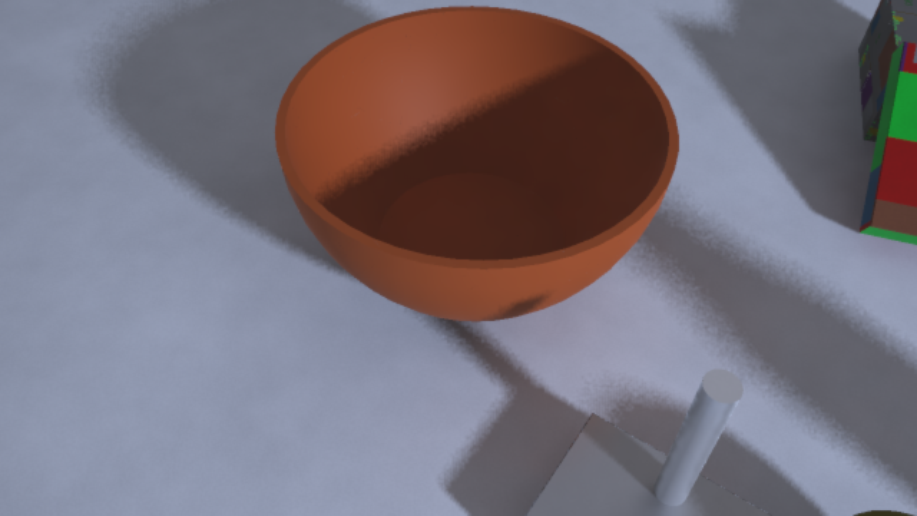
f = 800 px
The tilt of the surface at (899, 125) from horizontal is 31 degrees.
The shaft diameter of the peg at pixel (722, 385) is 1.0 centimetres.
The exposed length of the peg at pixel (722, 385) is 5.9 centimetres.
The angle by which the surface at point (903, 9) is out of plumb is 90 degrees.
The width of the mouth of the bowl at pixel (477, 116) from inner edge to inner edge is 12.8 centimetres.
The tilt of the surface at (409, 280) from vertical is 9 degrees.
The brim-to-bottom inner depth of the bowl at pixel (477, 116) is 6.0 centimetres.
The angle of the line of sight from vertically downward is 41 degrees.
